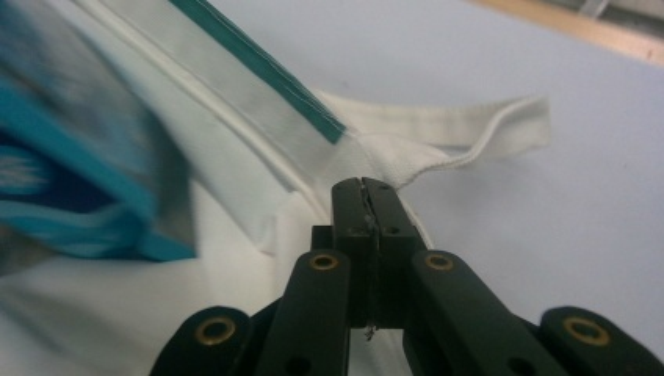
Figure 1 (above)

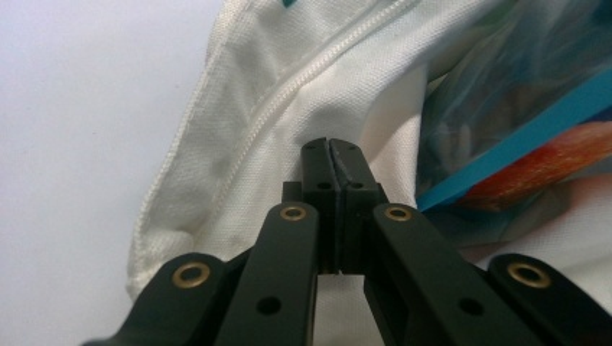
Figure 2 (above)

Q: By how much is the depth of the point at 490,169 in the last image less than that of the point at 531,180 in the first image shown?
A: 0.09 m
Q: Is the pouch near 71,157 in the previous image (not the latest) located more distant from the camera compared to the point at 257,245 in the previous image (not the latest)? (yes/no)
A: no
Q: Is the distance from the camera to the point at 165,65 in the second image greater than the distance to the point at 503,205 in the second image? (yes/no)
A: yes
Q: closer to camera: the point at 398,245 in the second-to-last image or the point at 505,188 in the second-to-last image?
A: the point at 398,245 in the second-to-last image
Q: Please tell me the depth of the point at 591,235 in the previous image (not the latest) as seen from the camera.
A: roughly 0.17 m
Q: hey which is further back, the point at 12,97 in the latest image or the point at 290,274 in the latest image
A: the point at 12,97 in the latest image
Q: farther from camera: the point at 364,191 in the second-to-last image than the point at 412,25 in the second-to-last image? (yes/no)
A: no
